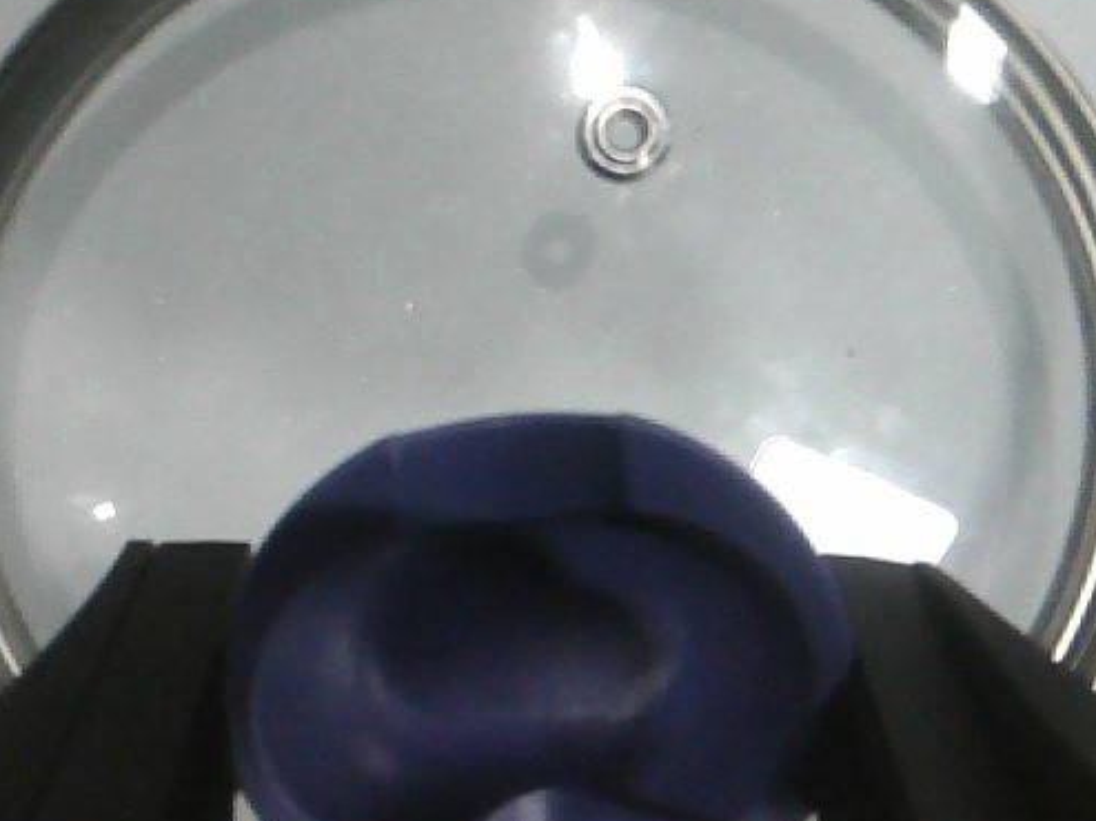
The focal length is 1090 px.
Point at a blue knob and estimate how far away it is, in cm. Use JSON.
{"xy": [540, 644], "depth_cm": 9.5}
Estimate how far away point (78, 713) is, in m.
0.082
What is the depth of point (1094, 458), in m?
0.158
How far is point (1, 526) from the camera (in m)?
0.163
